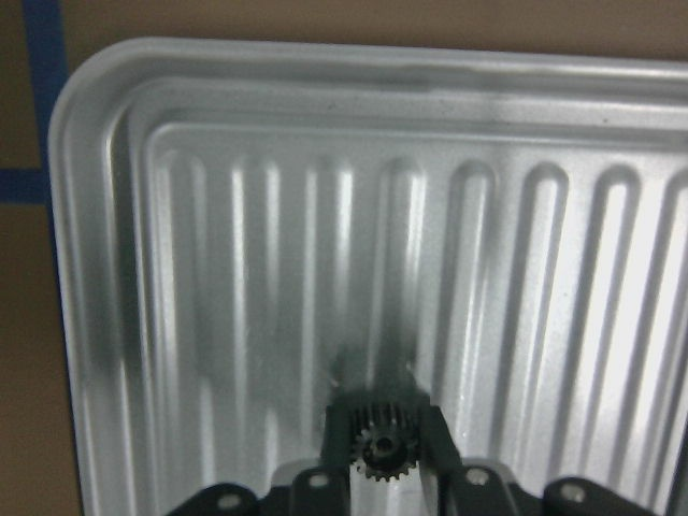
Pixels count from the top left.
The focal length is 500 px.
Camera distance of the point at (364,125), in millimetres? 139 mm.
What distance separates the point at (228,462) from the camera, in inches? 6.5 in.
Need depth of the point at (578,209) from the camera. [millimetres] 146 mm.
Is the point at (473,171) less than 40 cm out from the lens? Yes.
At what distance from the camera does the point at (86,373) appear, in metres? 0.147 m.
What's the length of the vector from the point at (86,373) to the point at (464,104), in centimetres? 13.4 cm.
